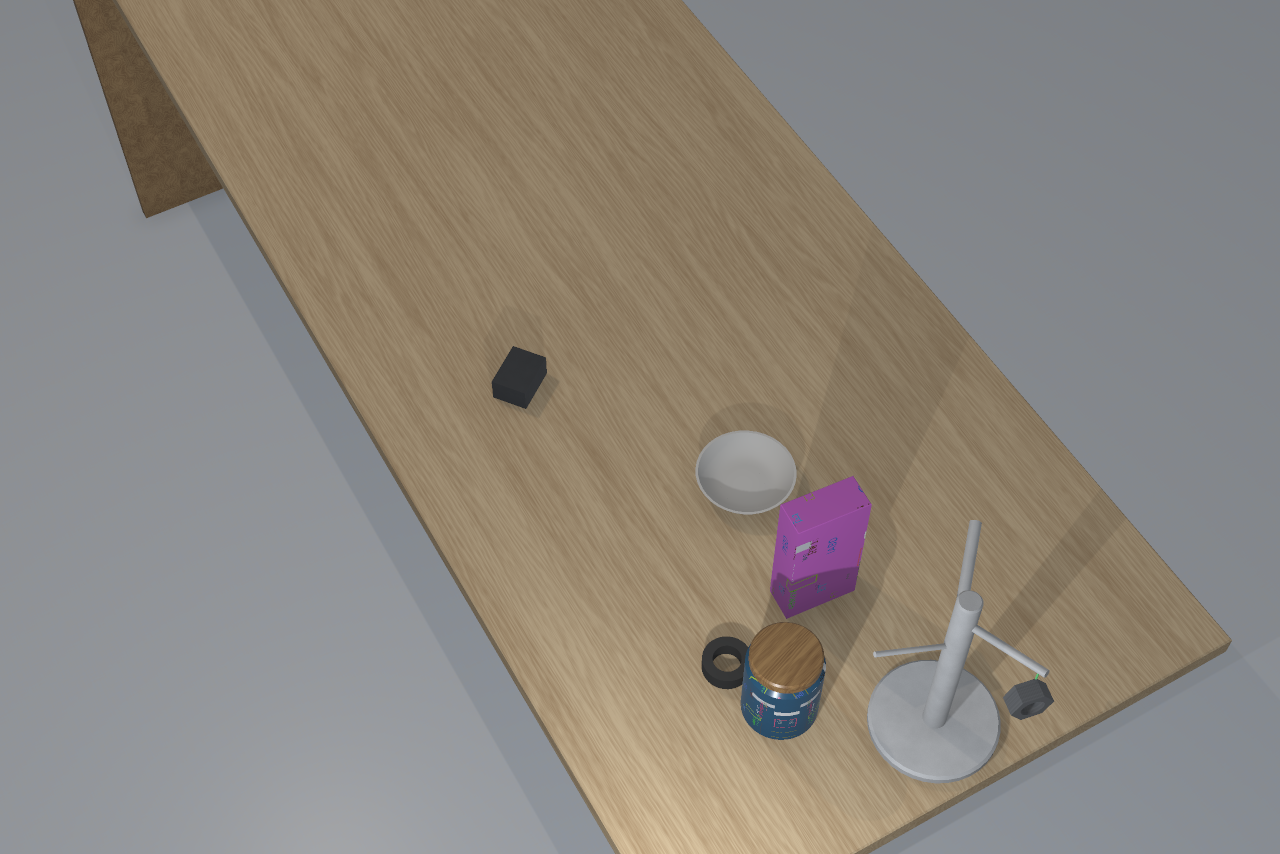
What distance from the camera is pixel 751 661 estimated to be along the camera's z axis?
184.4cm

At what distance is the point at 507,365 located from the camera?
2174 mm

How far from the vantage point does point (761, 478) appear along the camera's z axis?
6.935 feet

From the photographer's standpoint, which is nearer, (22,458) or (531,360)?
(531,360)

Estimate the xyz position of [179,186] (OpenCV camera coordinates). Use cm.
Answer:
(-87.7, -45.8, 341.1)

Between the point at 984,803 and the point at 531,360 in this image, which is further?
the point at 984,803

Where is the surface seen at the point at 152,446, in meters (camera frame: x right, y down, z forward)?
(-0.849, 0.034, 3.121)

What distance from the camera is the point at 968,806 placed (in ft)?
8.984

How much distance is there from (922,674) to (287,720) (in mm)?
1236

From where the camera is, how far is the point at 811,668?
1.838 meters

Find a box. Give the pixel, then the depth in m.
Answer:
(819,546), 1.905 m

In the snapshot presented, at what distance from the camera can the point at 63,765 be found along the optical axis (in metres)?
2.772

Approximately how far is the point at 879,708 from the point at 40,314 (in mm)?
1990

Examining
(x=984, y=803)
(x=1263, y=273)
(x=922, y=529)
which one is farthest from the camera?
(x=1263, y=273)

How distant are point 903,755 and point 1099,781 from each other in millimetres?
986

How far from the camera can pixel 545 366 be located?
2193 millimetres

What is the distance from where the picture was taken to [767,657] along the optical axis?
184.5cm

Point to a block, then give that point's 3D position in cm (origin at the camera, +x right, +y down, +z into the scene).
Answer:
[519, 377], at (-14.6, -6.0, 216.4)

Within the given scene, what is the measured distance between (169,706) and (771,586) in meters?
1.236
